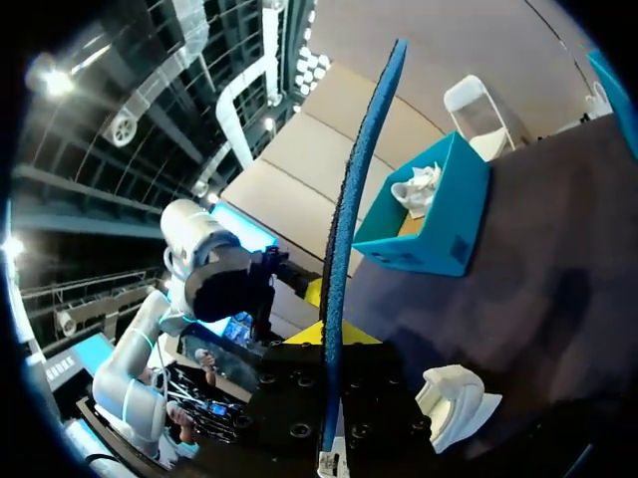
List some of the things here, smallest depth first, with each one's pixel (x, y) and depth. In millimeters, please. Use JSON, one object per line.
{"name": "teal storage box", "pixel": [444, 245], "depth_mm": 338}
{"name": "white shoe", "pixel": [416, 194], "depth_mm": 536}
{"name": "white folding chair", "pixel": [470, 89], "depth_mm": 817}

